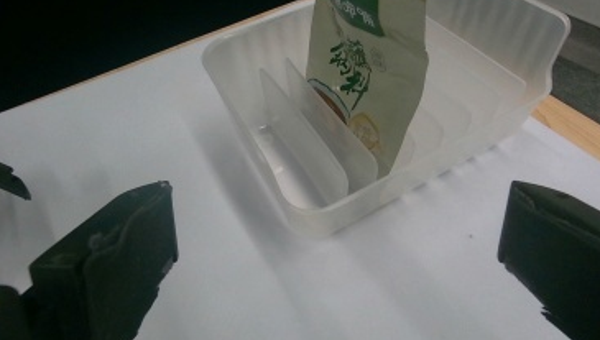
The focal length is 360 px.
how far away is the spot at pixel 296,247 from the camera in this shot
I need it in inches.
10.0 inches
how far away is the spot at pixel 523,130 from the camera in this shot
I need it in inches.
11.7 inches
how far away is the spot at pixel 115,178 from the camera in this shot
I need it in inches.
12.1 inches
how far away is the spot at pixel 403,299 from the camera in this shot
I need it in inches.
8.9 inches
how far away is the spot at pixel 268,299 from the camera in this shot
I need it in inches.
9.2 inches
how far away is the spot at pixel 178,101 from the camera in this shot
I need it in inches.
14.2 inches
